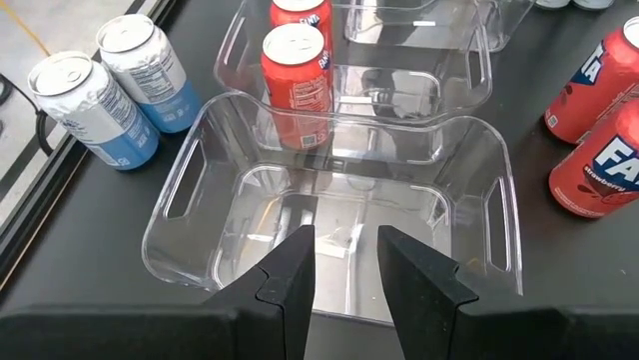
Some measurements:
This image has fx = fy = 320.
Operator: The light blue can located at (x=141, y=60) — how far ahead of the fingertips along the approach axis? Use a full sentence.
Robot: Moving straight along its axis, the tool tip reaches the level of the light blue can located at (x=141, y=60) after 9.1 in.
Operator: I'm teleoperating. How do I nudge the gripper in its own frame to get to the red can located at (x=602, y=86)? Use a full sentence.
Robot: My fingers reach the red can located at (x=602, y=86) once I move 10.1 in to the right, 1.5 in up and 8.7 in forward.
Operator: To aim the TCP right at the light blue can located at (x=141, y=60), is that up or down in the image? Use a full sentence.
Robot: To line up on the light blue can located at (x=141, y=60), the camera view shows the gripper should go up.
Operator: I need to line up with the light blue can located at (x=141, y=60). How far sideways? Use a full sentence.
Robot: With respect to the gripper tips, the lateral displacement of the light blue can located at (x=141, y=60) is 7.2 in to the left.
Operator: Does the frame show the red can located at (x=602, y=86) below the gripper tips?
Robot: No.
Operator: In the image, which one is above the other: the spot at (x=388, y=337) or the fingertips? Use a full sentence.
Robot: The fingertips appear above the spot at (x=388, y=337) in the image.
